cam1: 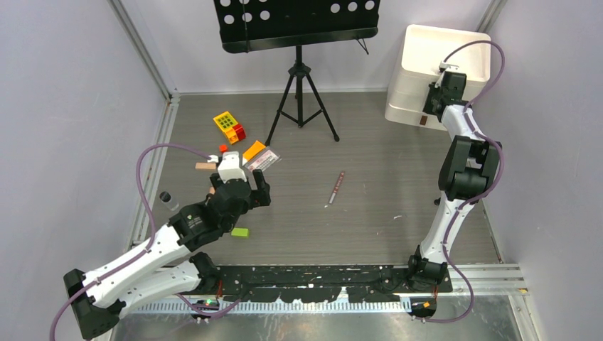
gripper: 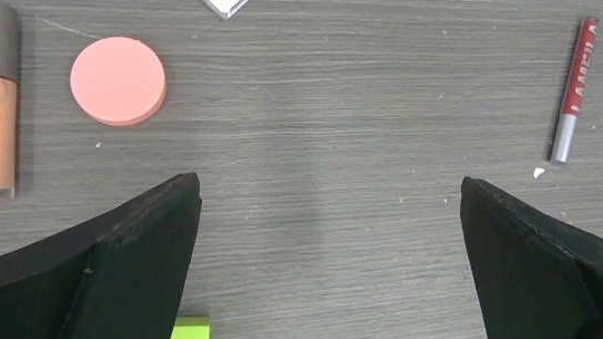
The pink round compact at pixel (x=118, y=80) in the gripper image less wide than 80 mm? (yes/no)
Yes
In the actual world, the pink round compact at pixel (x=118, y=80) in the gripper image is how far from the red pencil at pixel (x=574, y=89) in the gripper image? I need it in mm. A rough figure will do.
336 mm
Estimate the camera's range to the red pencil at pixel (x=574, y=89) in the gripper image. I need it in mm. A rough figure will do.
384 mm
